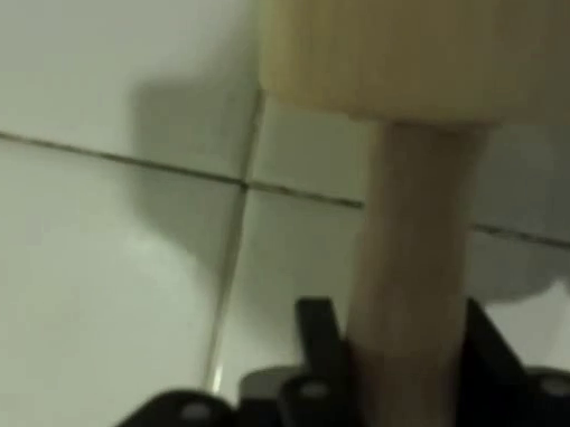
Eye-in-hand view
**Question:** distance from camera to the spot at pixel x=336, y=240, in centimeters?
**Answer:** approximately 18.1 cm

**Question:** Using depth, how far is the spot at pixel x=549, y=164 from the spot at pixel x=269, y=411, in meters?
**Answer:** approximately 0.087 m

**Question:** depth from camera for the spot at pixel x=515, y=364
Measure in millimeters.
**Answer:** approximately 140 mm

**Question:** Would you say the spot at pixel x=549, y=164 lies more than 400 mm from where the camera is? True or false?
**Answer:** false

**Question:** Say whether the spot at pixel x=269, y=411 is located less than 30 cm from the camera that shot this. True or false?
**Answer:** true

